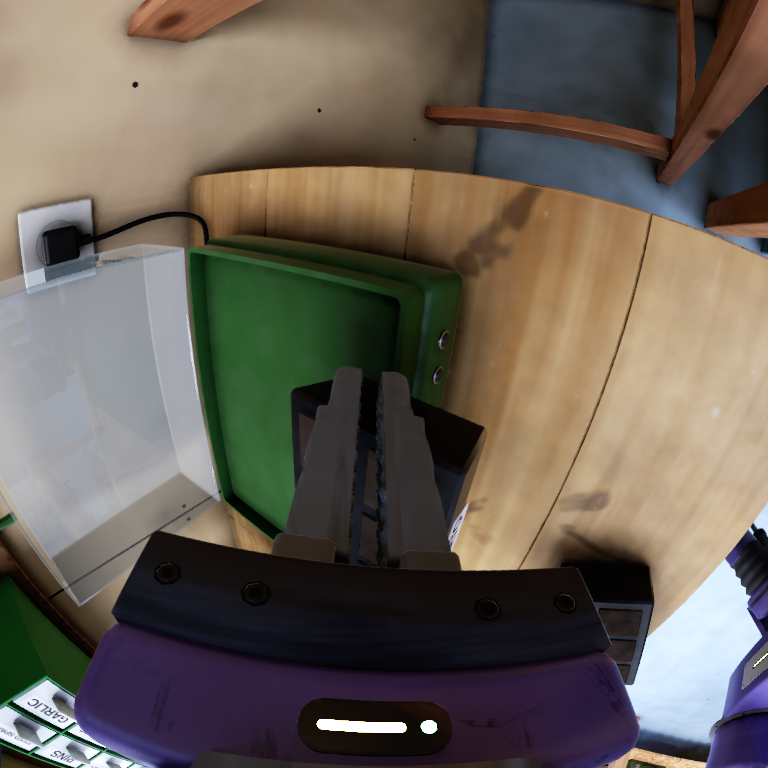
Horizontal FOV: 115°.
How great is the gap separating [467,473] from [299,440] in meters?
0.085

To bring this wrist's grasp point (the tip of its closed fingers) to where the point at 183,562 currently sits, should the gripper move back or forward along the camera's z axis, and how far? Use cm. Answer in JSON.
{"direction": "back", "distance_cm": 11.6}

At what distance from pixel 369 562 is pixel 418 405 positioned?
89mm

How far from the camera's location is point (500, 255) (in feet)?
0.733

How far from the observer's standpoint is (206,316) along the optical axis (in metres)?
0.340

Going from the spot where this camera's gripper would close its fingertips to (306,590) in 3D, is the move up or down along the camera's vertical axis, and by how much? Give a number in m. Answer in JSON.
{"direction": "down", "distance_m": 0.031}

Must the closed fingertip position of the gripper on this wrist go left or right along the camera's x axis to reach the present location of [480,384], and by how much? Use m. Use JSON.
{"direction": "right", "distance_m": 0.074}

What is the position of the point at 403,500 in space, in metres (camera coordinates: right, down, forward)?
(0.005, 0.028, 0.090)

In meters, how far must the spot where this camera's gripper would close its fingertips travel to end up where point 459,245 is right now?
0.127

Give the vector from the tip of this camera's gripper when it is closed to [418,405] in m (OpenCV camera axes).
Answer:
(0.023, 0.009, 0.013)

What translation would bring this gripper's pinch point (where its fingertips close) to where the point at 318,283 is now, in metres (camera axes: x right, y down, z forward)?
(-0.037, -0.068, 0.078)

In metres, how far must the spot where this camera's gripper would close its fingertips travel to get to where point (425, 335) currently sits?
0.068

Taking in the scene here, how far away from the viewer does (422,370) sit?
23.2 cm

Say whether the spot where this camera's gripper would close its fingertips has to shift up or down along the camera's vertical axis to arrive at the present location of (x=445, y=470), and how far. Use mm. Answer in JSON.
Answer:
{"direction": "down", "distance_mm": 31}

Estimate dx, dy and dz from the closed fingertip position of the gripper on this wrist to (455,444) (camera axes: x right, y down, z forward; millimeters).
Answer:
(35, 23, -16)

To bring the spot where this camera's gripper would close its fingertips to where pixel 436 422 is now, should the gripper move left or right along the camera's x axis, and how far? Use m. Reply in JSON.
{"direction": "right", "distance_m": 0.029}

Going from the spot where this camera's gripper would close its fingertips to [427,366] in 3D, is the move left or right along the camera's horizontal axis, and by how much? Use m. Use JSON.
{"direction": "right", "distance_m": 0.033}

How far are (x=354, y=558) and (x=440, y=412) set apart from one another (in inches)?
3.74

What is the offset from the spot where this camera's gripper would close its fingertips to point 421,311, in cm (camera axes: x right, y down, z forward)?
(2.7, -4.2, 4.3)

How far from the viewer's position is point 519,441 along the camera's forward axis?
26.1 centimetres
